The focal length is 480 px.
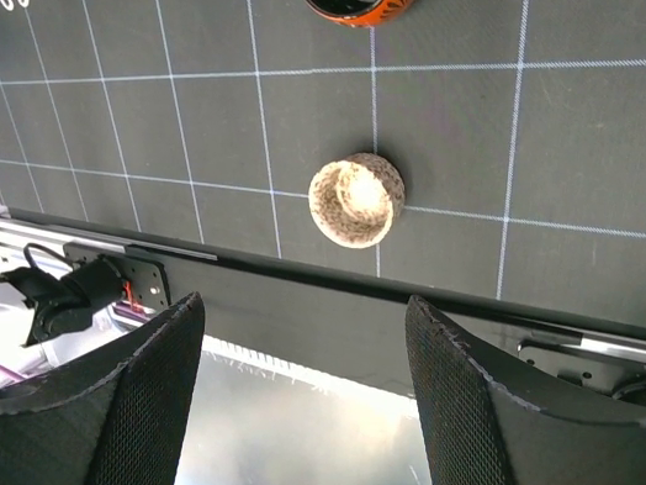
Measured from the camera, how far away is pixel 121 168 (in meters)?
0.559

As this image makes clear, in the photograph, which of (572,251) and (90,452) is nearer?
(90,452)

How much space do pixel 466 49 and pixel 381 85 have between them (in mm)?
67

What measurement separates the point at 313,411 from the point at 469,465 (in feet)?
1.621

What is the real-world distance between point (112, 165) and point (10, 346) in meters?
0.226

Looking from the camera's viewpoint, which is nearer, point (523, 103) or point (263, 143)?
point (523, 103)

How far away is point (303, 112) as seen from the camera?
1.342ft

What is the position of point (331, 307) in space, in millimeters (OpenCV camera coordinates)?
(8, 65, 481)

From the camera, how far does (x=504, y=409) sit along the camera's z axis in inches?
2.92

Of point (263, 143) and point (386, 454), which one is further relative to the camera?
point (386, 454)

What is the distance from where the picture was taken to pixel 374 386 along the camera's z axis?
0.493 meters

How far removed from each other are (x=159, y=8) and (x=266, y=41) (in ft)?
0.400

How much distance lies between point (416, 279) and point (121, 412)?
35.9 centimetres

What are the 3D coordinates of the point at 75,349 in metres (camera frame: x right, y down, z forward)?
(-0.422, 0.183, 0.809)

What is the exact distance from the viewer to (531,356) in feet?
1.263

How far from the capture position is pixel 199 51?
0.437 m

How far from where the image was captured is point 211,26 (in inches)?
16.52

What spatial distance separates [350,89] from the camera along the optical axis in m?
0.380

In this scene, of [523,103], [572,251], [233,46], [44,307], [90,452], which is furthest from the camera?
[44,307]

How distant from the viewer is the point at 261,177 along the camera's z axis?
0.461m

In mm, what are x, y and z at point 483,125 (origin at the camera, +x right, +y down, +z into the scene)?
(113, -83, 342)

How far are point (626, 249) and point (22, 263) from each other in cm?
83.4

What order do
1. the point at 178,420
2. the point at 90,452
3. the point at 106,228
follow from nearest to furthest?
the point at 90,452, the point at 178,420, the point at 106,228
